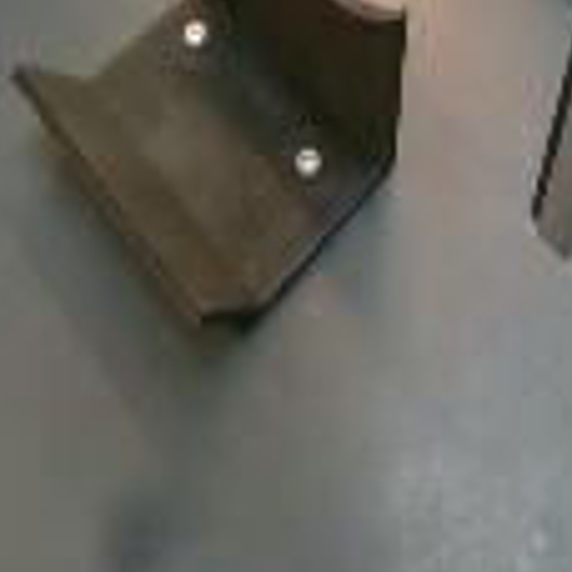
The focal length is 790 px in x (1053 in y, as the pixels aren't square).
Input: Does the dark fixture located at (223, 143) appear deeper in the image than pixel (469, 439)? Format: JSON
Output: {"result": true}
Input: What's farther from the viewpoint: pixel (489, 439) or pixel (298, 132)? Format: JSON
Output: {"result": "pixel (298, 132)"}
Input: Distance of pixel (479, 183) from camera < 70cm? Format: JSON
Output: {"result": true}
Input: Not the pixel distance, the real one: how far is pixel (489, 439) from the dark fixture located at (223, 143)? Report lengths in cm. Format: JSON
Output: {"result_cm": 14}
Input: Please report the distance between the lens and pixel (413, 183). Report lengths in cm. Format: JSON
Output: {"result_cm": 34}
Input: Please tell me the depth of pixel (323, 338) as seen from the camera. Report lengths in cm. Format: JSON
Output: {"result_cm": 31}
